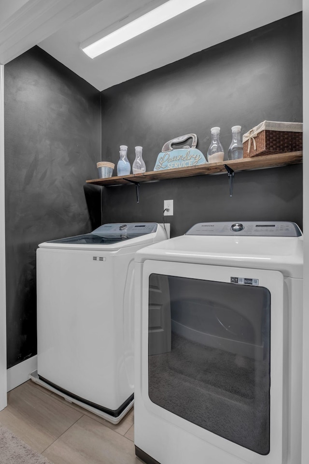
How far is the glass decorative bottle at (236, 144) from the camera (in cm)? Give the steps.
Edges: (235, 125), (235, 159)
Actual span ≈ 23.3 cm
Span in pixels = 159 - 125 = 34 px
Focal length ≈ 230 px
Distance from the camera = focal length · actual span / span in pixels = 230 · 23.3 / 34 = 157.6 cm
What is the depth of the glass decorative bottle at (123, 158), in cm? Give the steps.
Edges: (123, 145), (123, 175)
Actual span ≈ 27.1 cm
Span in pixels = 175 - 145 = 30 px
Distance from the camera = focal length · actual span / span in pixels = 230 · 27.1 / 30 = 207.8 cm
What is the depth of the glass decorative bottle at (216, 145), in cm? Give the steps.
Edges: (215, 127), (215, 162)
Actual span ≈ 25.5 cm
Span in pixels = 162 - 127 = 35 px
Distance from the camera = focal length · actual span / span in pixels = 230 · 25.5 / 35 = 167.6 cm
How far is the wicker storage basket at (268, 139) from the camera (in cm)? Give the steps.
Edges: (242, 141), (302, 133)
Actual span ≈ 36.0 cm
Span in pixels = √((302 - 242)² + (141 - 133)²) = 61 px
Distance from the camera = focal length · actual span / span in pixels = 230 · 36.0 / 61 = 135.7 cm
